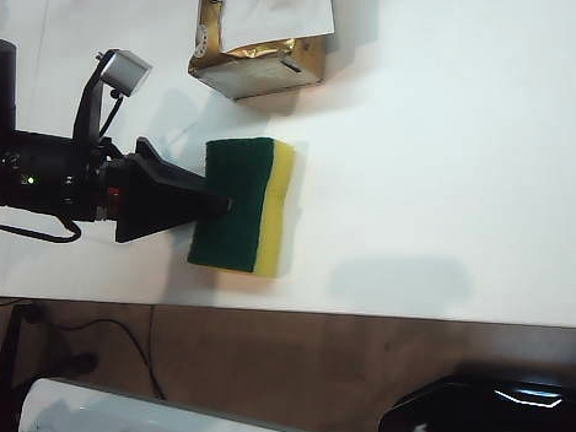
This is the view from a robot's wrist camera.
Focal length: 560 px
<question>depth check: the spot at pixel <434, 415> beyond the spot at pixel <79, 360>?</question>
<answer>Nope</answer>
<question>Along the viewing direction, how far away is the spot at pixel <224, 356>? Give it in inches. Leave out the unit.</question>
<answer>59.4</answer>
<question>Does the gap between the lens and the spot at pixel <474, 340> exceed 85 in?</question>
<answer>Nope</answer>
